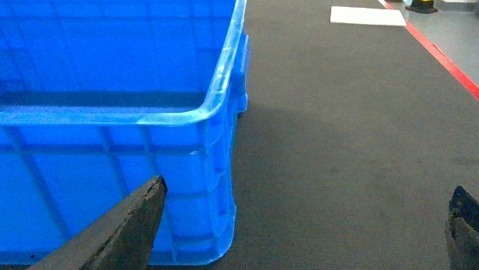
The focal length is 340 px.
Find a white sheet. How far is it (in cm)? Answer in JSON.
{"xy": [368, 16], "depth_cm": 103.2}
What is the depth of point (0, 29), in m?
0.519
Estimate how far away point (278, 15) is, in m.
1.037
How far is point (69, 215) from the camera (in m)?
0.282
